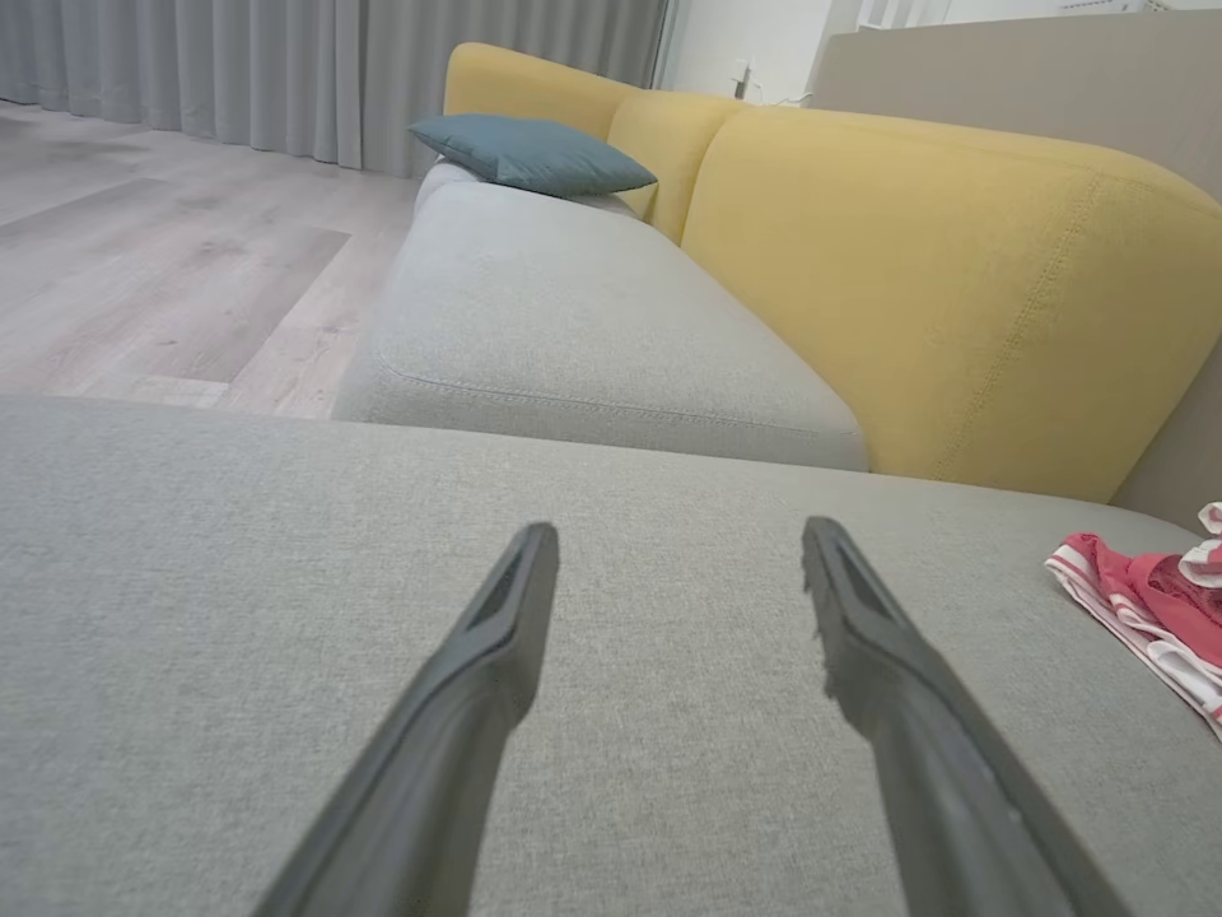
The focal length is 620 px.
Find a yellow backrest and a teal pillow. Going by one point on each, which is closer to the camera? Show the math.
Yellow backrest: at (985, 271), depth ~ 64.4 cm
Teal pillow: at (527, 154), depth ~ 150.5 cm
Comparison: 64.4 < 150.5
Answer: yellow backrest
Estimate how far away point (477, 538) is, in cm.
30.3
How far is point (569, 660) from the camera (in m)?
0.250
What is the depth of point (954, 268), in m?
0.684
